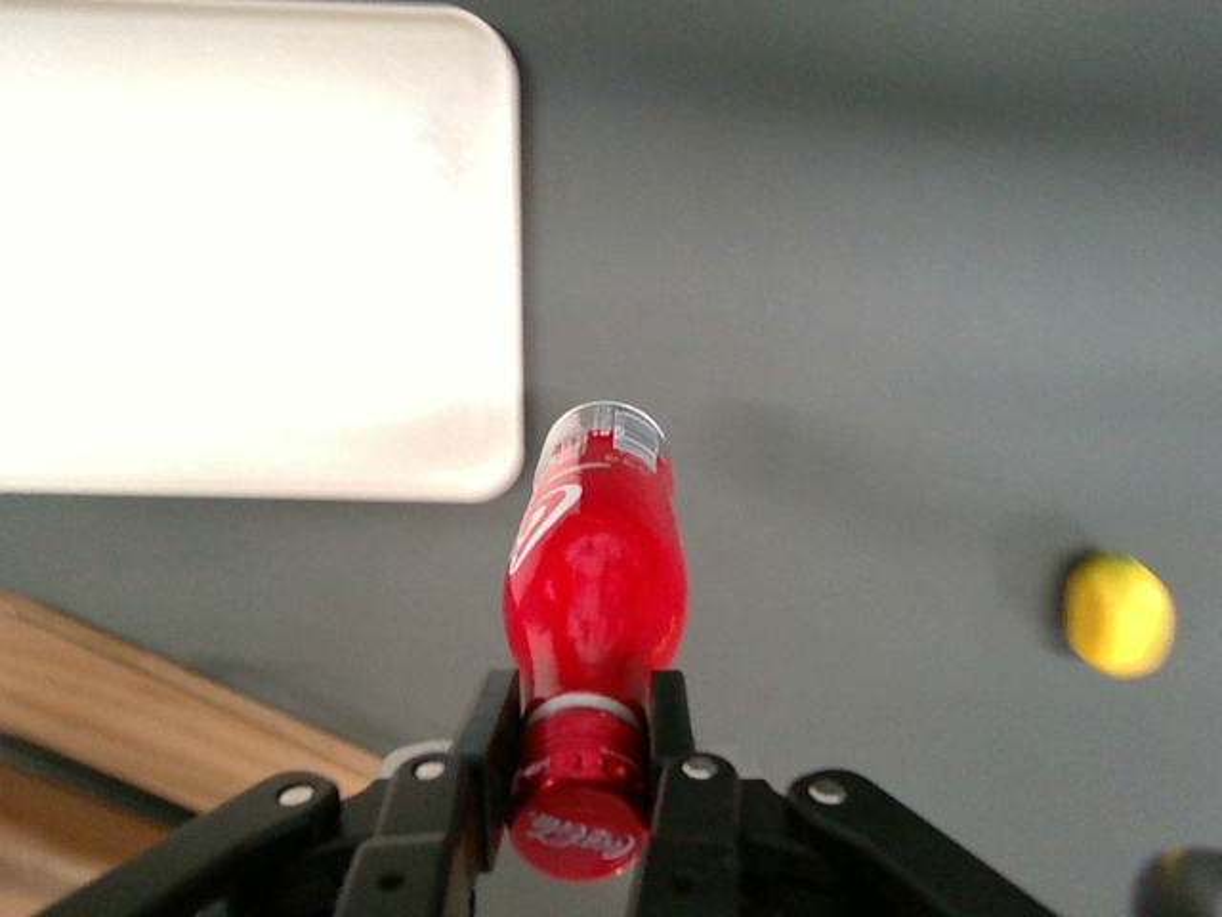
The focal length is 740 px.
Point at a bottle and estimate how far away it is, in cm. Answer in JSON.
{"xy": [596, 581], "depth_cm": 17.5}
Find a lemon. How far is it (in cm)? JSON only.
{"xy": [1117, 610], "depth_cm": 45.4}
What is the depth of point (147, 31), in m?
0.374
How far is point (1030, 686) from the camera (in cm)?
52.3
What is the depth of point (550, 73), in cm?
38.6
